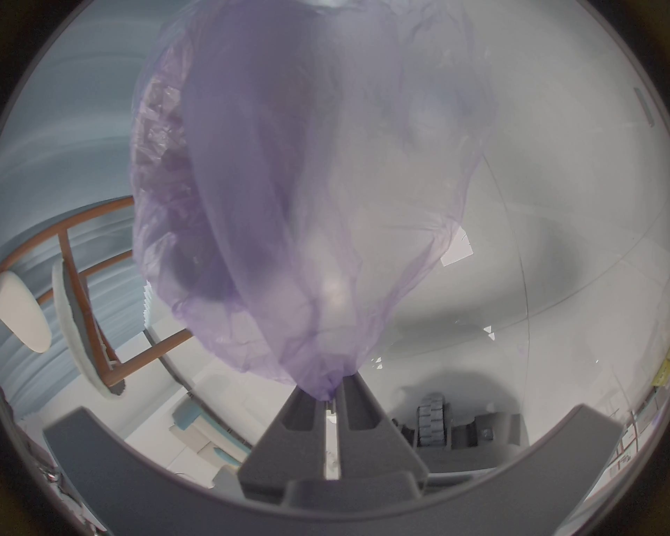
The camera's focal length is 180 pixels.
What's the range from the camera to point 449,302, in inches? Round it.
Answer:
11 inches.
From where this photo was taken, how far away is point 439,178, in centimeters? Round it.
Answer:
19 centimeters.
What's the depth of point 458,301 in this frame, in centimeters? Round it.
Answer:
27 centimeters.
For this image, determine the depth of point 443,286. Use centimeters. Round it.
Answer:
28 centimeters.
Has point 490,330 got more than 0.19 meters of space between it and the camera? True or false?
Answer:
True.
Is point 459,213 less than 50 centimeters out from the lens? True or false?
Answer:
True.
